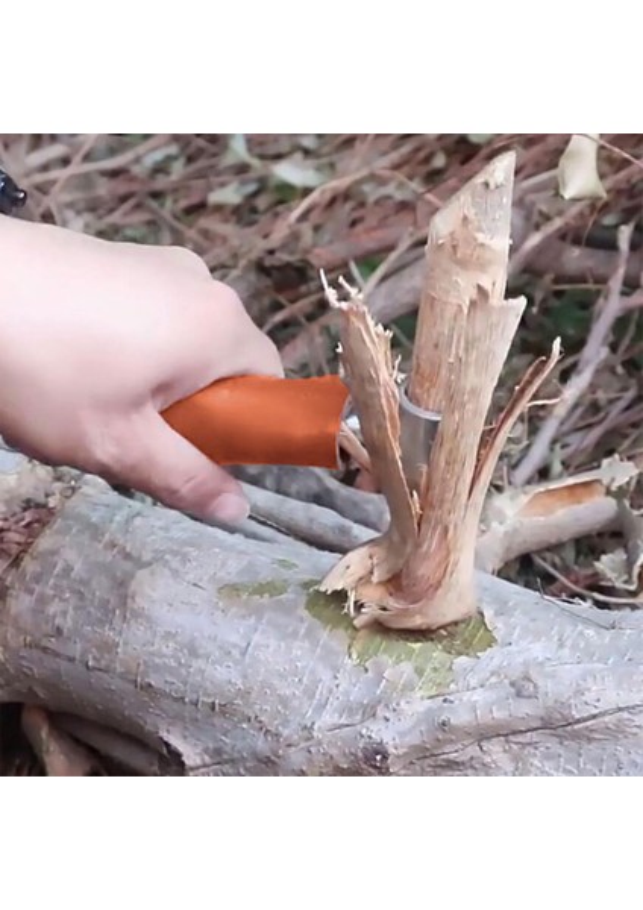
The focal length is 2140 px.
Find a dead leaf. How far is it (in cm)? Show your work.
Location: (580, 169)
Edges: (580, 197), (581, 134)
Apparent span = √((581 − 580)² + (197 − 134)²) = 63 px
Physical span ≈ 2.6 cm
Depth = focal length × physical span ÷ apparent span = 2140 × 2.6 ÷ 63 = 88.3 cm
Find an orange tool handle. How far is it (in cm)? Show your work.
Location: (264, 420)
Edges: (166, 419), (341, 419)
Apparent span = 341 − 166 = 175 px
Physical span ≈ 6.5 cm
Depth = focal length × physical span ÷ apparent span = 2140 × 6.5 ÷ 175 = 79.5 cm
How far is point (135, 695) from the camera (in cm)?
84.7
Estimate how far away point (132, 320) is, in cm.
77.0
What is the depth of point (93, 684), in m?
0.859
